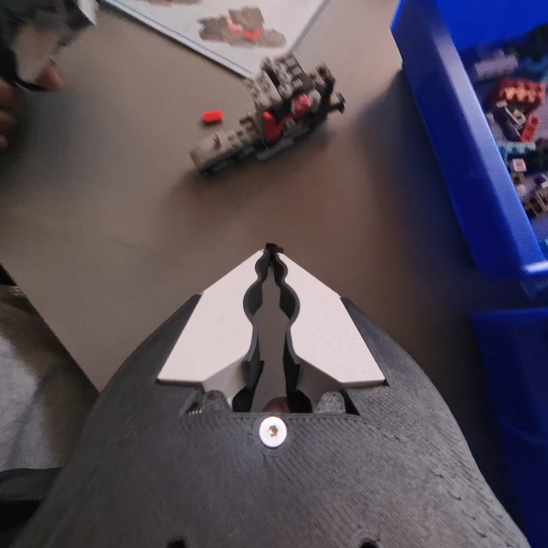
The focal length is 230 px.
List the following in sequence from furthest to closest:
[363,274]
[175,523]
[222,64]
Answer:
[222,64]
[363,274]
[175,523]

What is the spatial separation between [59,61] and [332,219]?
0.981ft

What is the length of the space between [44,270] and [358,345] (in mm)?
251

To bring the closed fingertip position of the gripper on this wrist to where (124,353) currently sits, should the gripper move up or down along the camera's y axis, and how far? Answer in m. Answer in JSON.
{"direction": "down", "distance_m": 0.077}

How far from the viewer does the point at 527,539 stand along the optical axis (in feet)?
0.43

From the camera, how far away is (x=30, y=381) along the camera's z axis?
193mm

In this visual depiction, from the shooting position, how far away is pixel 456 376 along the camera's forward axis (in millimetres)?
166

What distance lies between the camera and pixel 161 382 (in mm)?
64

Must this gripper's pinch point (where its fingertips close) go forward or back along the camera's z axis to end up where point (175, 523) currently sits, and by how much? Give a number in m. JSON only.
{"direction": "back", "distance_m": 0.114}

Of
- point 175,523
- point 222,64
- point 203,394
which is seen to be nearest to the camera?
point 175,523

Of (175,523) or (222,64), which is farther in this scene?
(222,64)

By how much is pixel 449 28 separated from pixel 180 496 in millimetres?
312

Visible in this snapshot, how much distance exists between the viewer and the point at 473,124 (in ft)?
0.45

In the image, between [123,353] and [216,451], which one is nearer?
[216,451]

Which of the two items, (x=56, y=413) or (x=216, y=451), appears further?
(x=56, y=413)

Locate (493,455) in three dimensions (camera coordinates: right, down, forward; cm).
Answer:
(15.0, 12.5, 15.8)

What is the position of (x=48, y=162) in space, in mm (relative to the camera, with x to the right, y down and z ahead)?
(-201, -100, 206)

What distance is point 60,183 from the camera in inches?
7.97

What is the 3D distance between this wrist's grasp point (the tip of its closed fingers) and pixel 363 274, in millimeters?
78

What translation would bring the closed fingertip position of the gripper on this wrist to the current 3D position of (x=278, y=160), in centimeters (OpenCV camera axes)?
(0.5, -8.2, 4.3)

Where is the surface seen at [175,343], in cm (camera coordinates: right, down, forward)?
(-3.2, 2.2, 7.5)

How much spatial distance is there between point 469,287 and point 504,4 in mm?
213

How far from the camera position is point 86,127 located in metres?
0.21

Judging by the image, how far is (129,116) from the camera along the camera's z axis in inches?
8.19

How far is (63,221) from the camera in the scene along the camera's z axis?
0.20m

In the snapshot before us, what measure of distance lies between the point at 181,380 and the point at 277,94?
17.1 cm

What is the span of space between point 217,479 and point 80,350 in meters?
0.20
